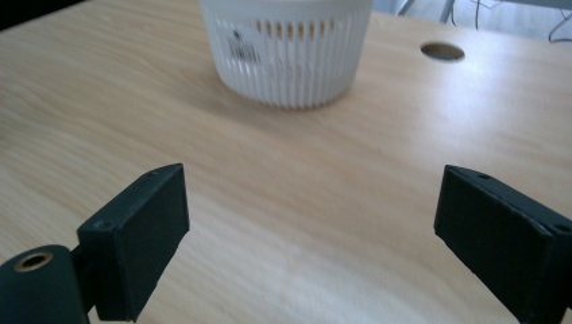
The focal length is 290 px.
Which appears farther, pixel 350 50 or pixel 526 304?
pixel 350 50

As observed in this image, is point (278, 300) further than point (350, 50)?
No

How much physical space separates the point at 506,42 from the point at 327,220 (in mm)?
359

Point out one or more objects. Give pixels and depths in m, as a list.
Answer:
- basket [286, 51]: 0.235 m

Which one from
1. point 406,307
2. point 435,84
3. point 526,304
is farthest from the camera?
point 435,84

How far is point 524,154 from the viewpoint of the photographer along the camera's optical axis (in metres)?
0.233

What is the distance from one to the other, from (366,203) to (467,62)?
0.802 ft

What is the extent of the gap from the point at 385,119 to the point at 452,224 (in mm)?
190

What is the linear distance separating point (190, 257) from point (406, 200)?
149 millimetres

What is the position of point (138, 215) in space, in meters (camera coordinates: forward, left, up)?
(0.069, 0.035, -0.013)

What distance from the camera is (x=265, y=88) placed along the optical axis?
0.263 metres

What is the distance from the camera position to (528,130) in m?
0.253

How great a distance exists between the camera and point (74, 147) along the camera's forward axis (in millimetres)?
248

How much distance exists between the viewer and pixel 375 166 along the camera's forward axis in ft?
0.748

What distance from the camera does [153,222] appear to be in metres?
0.075

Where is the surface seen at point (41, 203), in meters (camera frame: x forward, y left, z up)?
(0.210, 0.176, -0.030)

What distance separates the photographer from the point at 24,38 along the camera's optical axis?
0.392 m

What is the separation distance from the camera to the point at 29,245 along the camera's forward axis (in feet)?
0.615
